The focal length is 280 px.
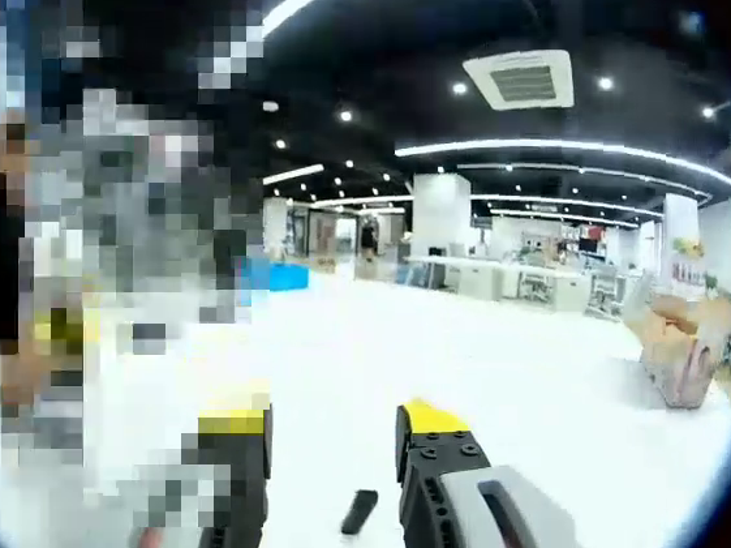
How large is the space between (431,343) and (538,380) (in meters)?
0.26

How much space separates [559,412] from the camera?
0.30m

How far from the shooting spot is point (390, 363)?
1.604ft

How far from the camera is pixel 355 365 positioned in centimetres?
46.9

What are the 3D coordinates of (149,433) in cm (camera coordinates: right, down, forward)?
(-23.1, 17.8, 19.0)

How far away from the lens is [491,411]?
32.9 cm

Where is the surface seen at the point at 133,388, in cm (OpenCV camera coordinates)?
(-31.9, 16.3, 25.5)

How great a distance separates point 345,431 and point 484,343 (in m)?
0.46

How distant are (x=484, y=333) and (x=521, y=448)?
479 millimetres

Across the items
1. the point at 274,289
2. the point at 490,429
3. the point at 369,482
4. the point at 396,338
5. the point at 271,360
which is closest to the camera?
the point at 369,482

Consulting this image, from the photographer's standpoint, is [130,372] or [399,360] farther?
[399,360]

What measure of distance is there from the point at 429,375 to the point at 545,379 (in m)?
0.24

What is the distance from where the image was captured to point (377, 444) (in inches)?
10.39

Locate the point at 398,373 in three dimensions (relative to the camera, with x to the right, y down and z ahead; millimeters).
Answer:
(58, 172, 451)

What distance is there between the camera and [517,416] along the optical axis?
30.9 cm

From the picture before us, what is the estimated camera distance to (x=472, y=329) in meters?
0.73

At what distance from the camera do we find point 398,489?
0.642 feet

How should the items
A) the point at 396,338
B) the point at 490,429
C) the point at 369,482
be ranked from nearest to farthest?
the point at 369,482, the point at 490,429, the point at 396,338

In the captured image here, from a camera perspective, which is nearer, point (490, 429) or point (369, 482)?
point (369, 482)

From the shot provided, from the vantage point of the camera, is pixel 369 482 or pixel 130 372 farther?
pixel 130 372

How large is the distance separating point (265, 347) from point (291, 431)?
255 millimetres

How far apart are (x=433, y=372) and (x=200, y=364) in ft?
1.33

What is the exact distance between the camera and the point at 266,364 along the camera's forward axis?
0.43 m
